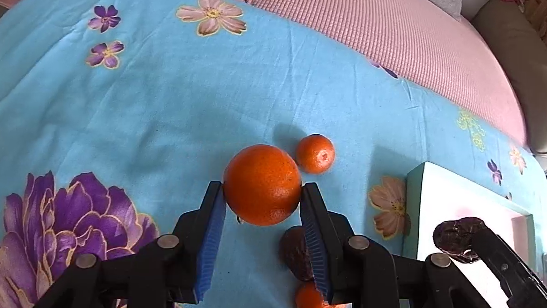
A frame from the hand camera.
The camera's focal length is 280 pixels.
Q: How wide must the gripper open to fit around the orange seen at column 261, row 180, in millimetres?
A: Approx. 33 mm.
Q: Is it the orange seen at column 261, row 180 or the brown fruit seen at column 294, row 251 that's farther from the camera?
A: The brown fruit.
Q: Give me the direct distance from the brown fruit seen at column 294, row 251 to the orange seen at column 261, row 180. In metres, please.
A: Approx. 0.106 m.
